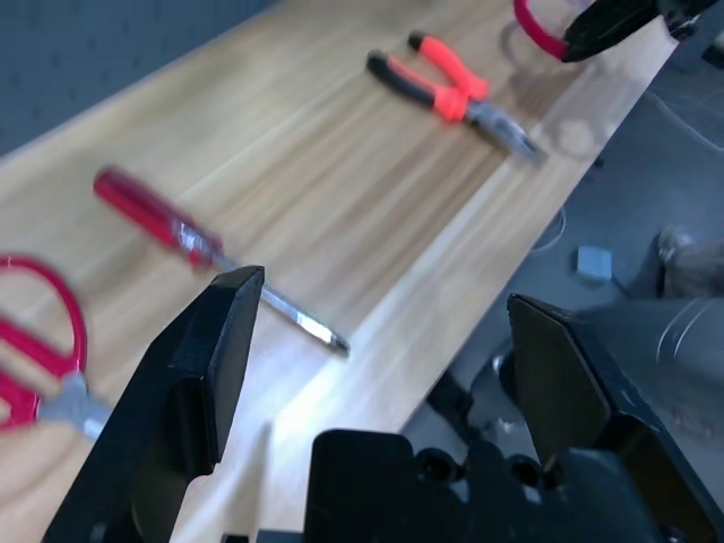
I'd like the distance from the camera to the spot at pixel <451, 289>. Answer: Depth: 10.6 in.
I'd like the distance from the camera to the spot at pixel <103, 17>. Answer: Depth: 10.4 in.
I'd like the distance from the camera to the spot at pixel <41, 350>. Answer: Depth: 9.3 in.
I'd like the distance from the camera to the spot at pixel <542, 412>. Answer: Depth: 4.0 in.
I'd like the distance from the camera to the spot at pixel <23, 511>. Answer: Depth: 8.0 in.
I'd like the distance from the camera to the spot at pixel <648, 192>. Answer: Depth: 42.0 in.
